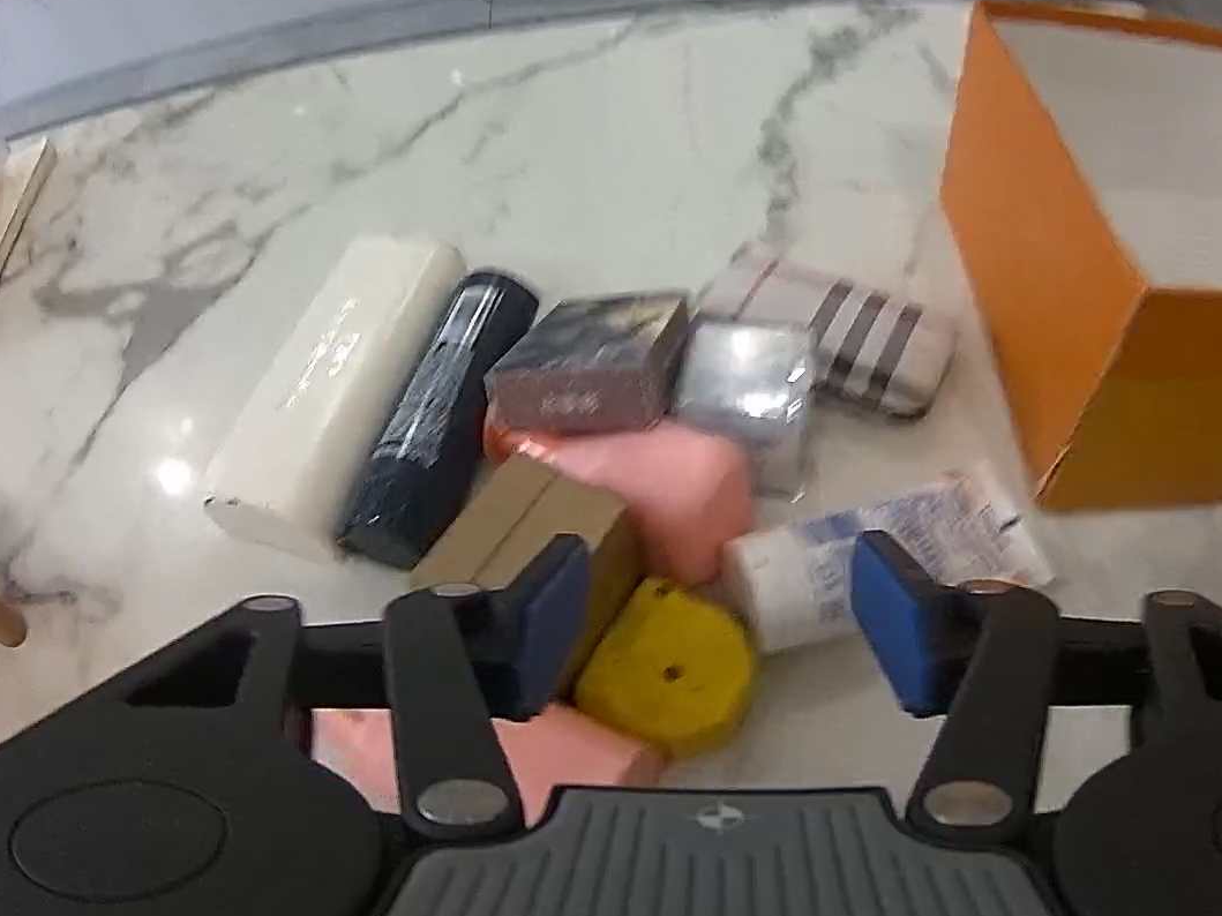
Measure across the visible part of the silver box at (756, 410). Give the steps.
Physical size ≈ 4.7 cm
Endpoints: (674, 406), (812, 414)
Apparent size = sqrt((812 - 674)^2 + (414 - 406)^2) = 138 px
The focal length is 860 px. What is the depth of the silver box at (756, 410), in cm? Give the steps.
Distance from the camera = focal length * physical size / apparent size = 860 * 4.7 / 138 = 29.3 cm
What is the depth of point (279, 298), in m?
0.400
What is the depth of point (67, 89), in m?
1.502
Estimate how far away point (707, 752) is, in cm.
25.1
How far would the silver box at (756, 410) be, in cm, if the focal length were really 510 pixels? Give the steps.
Distance from the camera = focal length * physical size / apparent size = 510 * 4.7 / 138 = 17.4 cm
